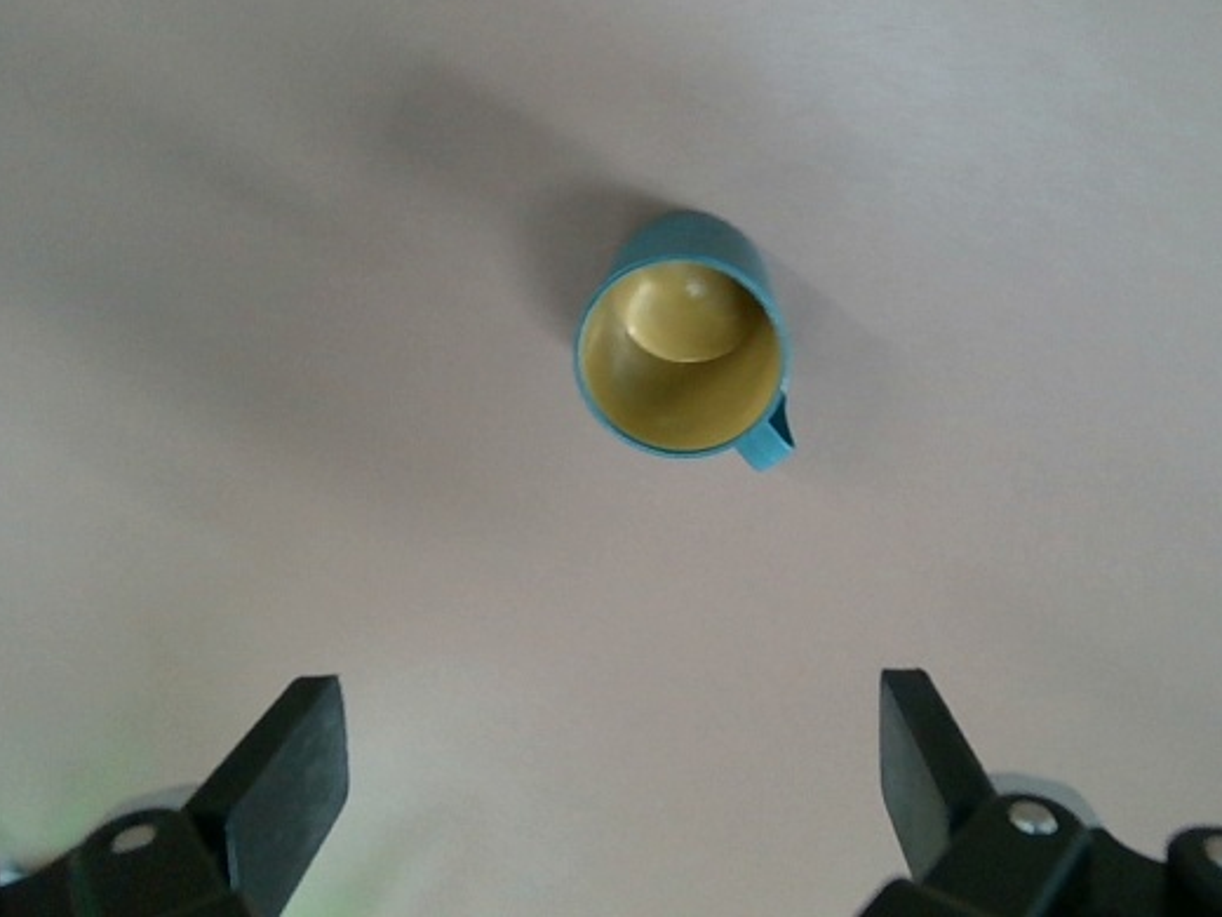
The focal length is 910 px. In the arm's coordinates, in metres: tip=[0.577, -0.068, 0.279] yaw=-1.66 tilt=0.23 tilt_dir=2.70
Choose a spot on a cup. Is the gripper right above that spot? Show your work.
Cup: pixel (680, 346)
Where the gripper would land: (690, 292)
Error right in the picture: about -0.006 m
Error up in the picture: about -0.027 m
Picture right, in the arm's axes = (cos(yaw), sin(yaw)) = (cos(-1.66), sin(-1.66)) = (-0.089, -0.996)
Picture up, in the arm's axes = (-sin(yaw), cos(yaw)) = (0.996, -0.089)
Move = error right * picture right + error up * picture up = -0.006 * (-0.089, -0.996) + (-0.027) * (0.996, -0.089) = (-0.026, 0.008) m
Goal = tip + move = (0.577, -0.068) + (-0.026, 0.008) = (0.551, -0.060) m
Length of the move = sqrt((-0.026)^2 + 0.008^2) = 0.027 m
Lined up (within 0.02 m)? 0.027 >= 0.02, so no
